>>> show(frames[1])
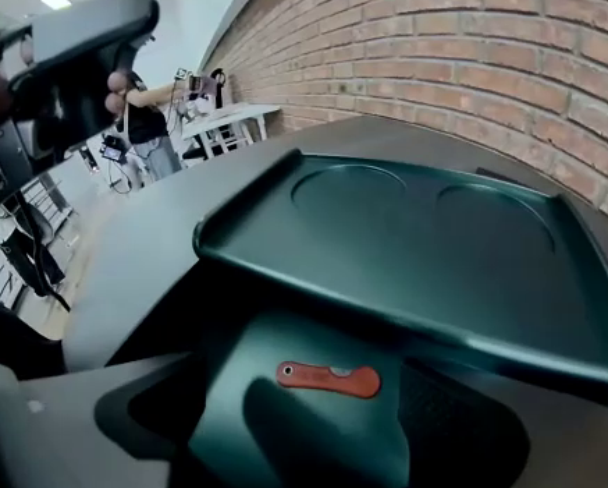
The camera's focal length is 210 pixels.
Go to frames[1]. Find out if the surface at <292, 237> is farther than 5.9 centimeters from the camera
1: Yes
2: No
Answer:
1
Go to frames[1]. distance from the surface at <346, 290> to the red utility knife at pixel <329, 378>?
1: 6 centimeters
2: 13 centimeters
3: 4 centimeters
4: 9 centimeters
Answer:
1
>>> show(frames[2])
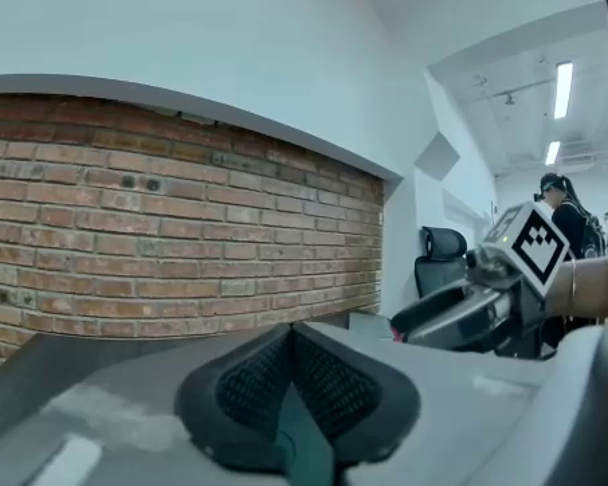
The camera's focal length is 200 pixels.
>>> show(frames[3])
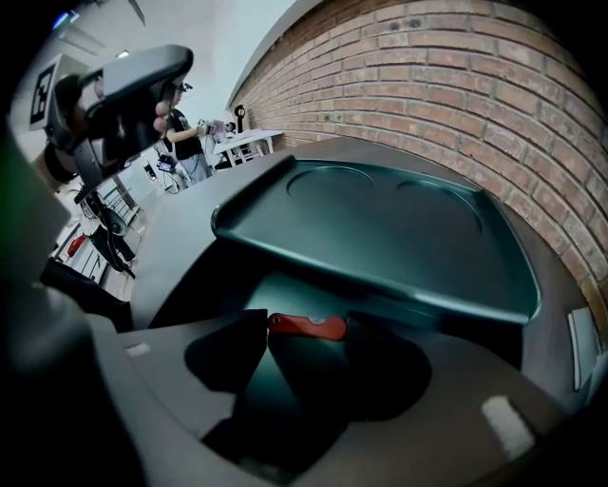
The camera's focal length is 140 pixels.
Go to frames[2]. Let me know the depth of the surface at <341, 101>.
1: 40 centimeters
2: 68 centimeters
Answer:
2
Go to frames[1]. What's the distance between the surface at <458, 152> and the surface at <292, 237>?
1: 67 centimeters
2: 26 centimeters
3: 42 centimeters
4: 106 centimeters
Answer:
3
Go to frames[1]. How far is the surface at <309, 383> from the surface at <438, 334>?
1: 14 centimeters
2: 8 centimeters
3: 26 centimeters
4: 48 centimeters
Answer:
2
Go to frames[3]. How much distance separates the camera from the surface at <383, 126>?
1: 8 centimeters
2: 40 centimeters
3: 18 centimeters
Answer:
2
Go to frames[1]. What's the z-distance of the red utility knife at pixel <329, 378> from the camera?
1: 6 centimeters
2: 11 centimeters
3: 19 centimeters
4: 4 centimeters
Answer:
2
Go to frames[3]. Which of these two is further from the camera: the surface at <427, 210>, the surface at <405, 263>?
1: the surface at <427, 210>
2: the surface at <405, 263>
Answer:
1
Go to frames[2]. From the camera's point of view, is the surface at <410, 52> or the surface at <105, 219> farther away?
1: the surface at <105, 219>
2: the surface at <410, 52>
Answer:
2
